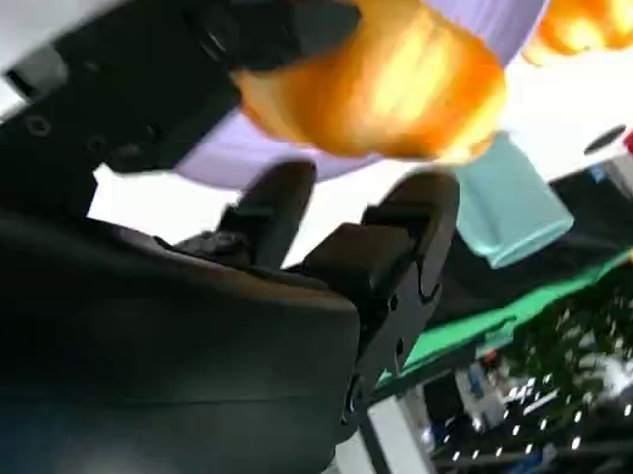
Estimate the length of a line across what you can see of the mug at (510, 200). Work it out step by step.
Real size ~ 8.6 cm
Opposite edges: (461, 236), (541, 178)
Apparent size = sqrt((541 - 461)**2 + (236 - 178)**2) = 99 px
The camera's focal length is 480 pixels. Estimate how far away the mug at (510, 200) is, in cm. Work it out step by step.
Depth = focal length * real size / apparent size = 480 * 8.6 / 99 = 41.7 cm
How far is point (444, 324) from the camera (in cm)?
80.1
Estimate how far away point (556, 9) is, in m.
0.263
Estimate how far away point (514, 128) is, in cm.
43.6
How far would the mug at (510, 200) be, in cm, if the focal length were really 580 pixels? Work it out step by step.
Depth = focal length * real size / apparent size = 580 * 8.6 / 99 = 50.4 cm
